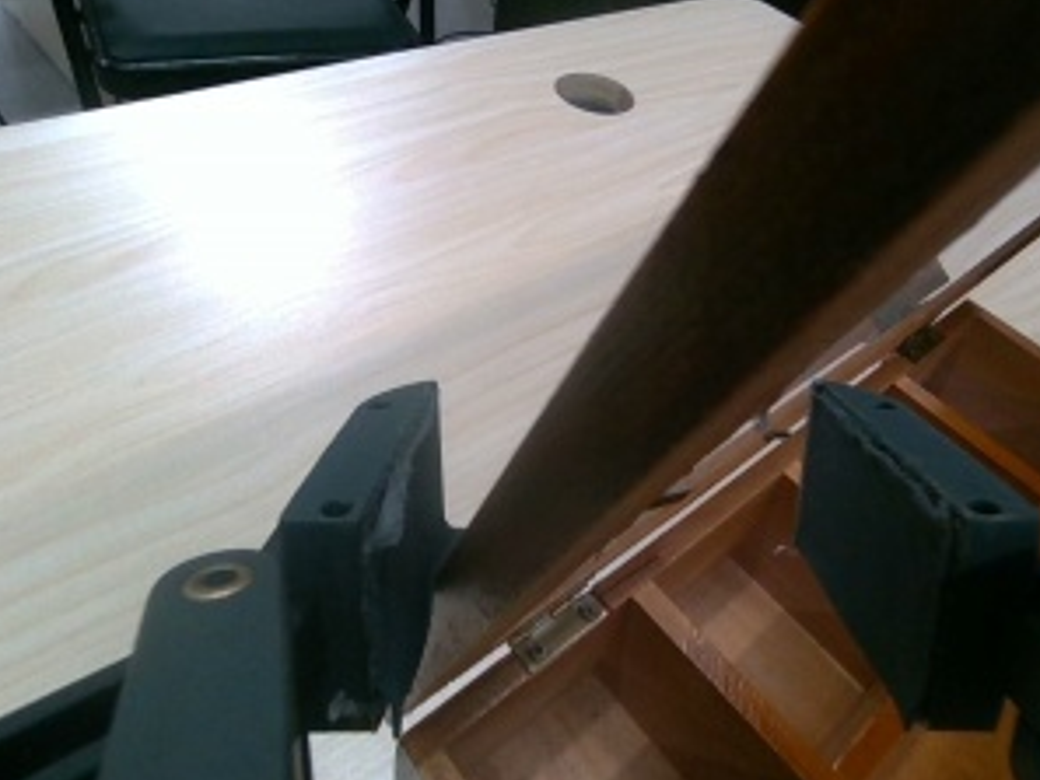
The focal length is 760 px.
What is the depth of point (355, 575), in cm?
6.9
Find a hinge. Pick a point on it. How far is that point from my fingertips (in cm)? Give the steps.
Where the fingertips would meet: pixel (614, 442), depth ≈ 11.4 cm
Hinge: pixel (569, 624), depth ≈ 17.4 cm
Forward = object depth − fingertip depth = 17.4 − 11.4 = 6.0 cm
Right of the fingertips ≈ -0.5 cm
Down from the fingertips ≈ 4.6 cm
Total distance = √(forward² + right² + down²) = √(6.0² + (-0.5)² + 4.6²) = 7.6 cm
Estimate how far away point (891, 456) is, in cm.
7.7
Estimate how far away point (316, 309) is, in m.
0.301
